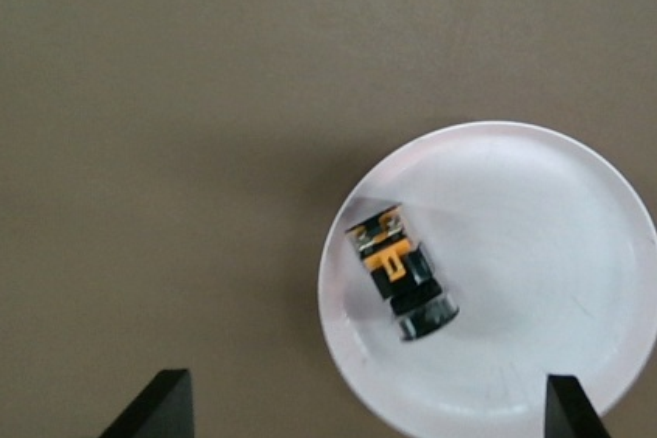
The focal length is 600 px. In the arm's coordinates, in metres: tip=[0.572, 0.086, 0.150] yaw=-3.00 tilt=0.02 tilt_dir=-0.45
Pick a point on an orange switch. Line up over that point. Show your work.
Orange switch: at (406, 272)
Spot straight below the gripper: (395, 255)
Offset right in the image ~ 0.006 m
Offset up in the image ~ -0.010 m
Image right, in the arm's axes = (cos(yaw), sin(yaw)) = (cos(-3.00), sin(-3.00)) = (-0.990, -0.141)
Image up, in the arm's axes = (-sin(yaw), cos(yaw)) = (0.141, -0.990)
Move = offset right * image right + offset up * image up = 0.006 * (-0.990, -0.141) + (-0.010) * (0.141, -0.990) = (-0.007, 0.009) m
Target = tip + move = (0.572, 0.086) + (-0.007, 0.009) = (0.565, 0.095) m
Distance to move = sqrt((-0.007)**2 + 0.009**2) = 0.011 m
Lined up already (within 0.02 m)? 0.011 < 0.02, so yes
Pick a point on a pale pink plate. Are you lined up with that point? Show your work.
Pale pink plate: at (550, 278)
Spot straight below the gripper: (395, 255)
Offset right in the image ~ 0.082 m
Offset up in the image ~ -0.017 m
Image right, in the arm's axes = (cos(yaw), sin(yaw)) = (cos(-3.00), sin(-3.00)) = (-0.990, -0.141)
Image up, in the arm's axes = (-sin(yaw), cos(yaw)) = (0.141, -0.990)
Move = offset right * image right + offset up * image up = 0.082 * (-0.990, -0.141) + (-0.017) * (0.141, -0.990) = (-0.084, 0.005) m
Target = tip + move = (0.572, 0.086) + (-0.084, 0.005) = (0.488, 0.091) m
Distance to move = sqrt((-0.084)**2 + 0.005**2) = 0.084 m
Lined up (within 0.02 m)? 0.084 >= 0.02, so no
